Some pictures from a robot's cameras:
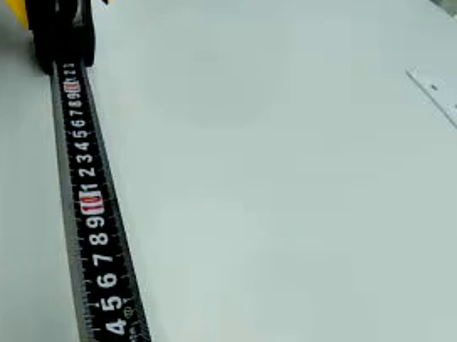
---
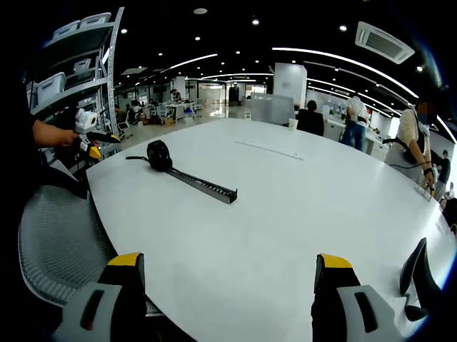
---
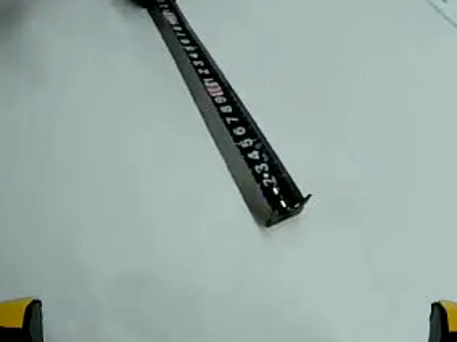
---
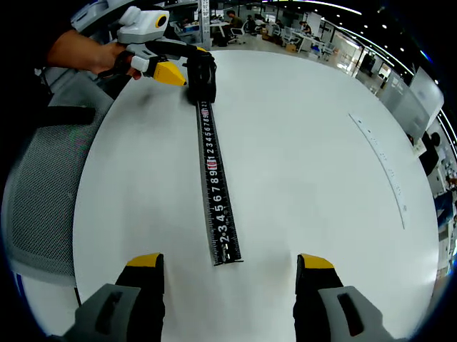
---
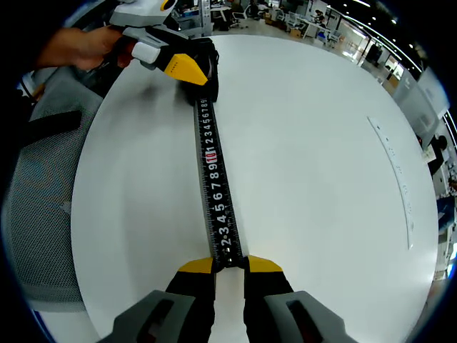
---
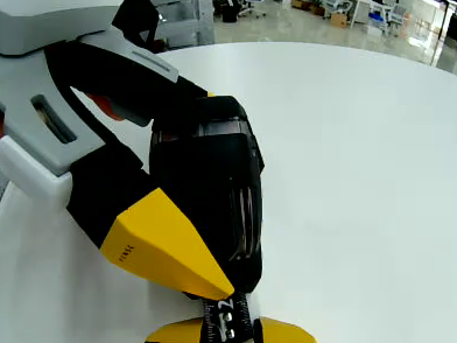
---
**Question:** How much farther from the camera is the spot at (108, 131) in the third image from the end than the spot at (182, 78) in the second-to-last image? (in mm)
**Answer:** 76

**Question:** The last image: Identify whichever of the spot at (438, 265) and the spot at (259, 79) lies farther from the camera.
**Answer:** spot at (259, 79)

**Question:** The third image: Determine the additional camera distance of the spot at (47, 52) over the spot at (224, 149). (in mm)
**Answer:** 43

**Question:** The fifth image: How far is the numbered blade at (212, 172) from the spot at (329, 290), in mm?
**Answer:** 186

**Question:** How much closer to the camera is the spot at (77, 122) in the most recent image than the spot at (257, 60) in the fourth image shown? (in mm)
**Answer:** 276

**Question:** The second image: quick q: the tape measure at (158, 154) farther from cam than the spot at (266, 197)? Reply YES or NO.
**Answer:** YES.

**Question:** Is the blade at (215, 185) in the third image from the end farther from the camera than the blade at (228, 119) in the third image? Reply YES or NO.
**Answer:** NO.

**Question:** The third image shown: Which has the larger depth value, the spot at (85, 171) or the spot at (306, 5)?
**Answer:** spot at (306, 5)

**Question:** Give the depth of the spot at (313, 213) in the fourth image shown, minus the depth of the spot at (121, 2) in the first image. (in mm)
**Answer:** -179

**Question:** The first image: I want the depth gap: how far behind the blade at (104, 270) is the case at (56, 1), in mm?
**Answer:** 73

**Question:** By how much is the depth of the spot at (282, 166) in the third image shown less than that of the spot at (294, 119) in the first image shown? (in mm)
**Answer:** 42

